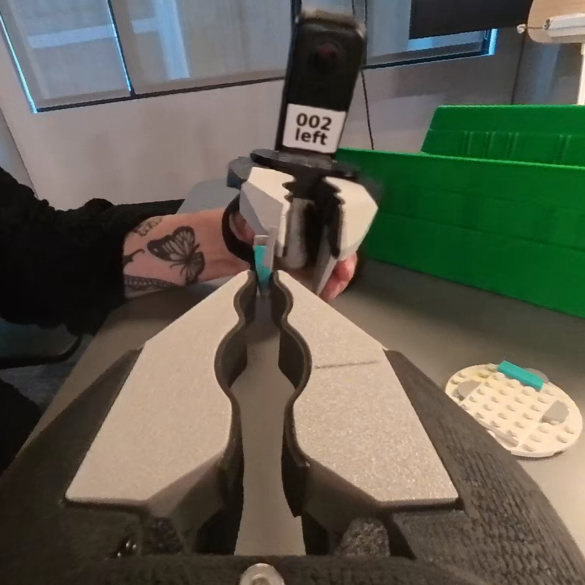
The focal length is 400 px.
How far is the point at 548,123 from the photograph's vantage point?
423 millimetres

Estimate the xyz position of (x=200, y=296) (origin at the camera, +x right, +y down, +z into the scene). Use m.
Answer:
(-0.086, 0.006, 0.361)

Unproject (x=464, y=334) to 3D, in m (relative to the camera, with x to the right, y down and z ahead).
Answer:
(0.116, 0.031, 0.285)

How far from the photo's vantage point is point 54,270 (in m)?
0.342

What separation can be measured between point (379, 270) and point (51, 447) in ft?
1.091

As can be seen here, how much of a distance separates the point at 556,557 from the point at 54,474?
0.256 feet

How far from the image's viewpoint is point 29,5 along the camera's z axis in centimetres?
245.9

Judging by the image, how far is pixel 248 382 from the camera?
0.843 feet

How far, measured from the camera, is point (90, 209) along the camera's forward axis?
37.7cm

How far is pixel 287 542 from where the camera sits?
0.170 meters

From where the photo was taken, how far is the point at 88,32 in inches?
99.83

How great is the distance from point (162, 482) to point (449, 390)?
0.206m

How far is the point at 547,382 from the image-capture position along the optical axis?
0.234 m

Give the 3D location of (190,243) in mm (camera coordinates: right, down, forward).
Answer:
(-90, -40, 344)

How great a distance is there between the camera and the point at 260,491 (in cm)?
19.1
